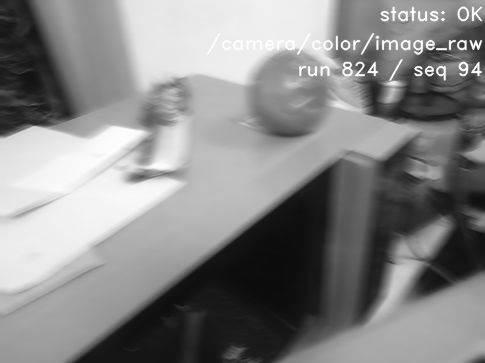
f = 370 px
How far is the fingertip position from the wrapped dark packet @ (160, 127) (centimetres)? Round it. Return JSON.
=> {"answer_cm": 29}
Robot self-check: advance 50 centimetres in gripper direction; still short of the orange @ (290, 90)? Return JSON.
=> {"answer": false}
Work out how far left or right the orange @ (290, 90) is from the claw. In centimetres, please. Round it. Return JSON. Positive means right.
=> {"right_cm": 6}
